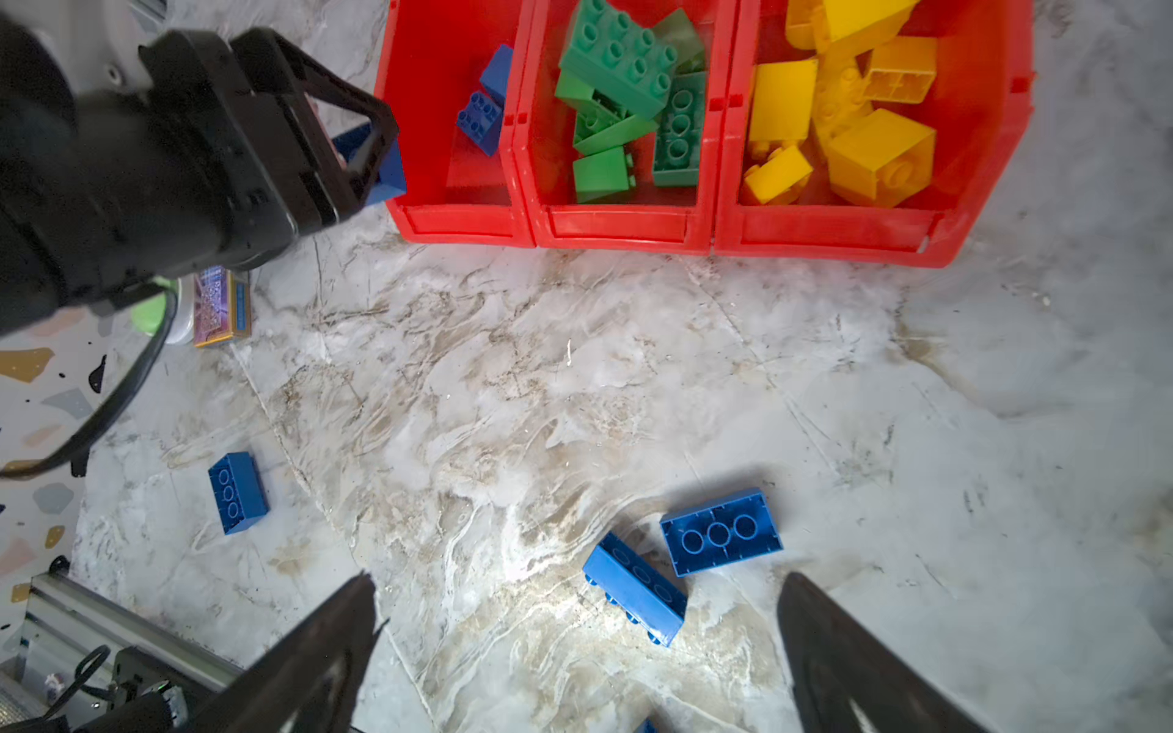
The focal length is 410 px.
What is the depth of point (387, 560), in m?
0.346
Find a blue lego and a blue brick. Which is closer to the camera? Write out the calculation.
Blue lego: at (723, 532), depth ≈ 25.2 cm
Blue brick: at (242, 505), depth ≈ 37.7 cm
Compare the depths: 25.2 < 37.7
Closer to the camera: blue lego
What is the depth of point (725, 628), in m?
0.259
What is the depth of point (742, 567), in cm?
25.9
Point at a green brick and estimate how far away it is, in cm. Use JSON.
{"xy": [682, 120], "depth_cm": 27.4}
